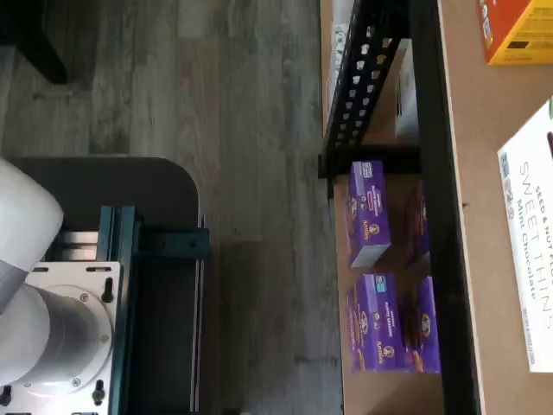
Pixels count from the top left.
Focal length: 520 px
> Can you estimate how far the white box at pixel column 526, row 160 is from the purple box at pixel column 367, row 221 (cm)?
49.0 cm
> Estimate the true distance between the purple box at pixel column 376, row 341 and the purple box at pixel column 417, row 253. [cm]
20.6 cm
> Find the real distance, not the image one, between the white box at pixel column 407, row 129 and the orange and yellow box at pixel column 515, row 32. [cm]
65.3 cm
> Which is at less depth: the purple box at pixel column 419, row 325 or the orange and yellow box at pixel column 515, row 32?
the orange and yellow box
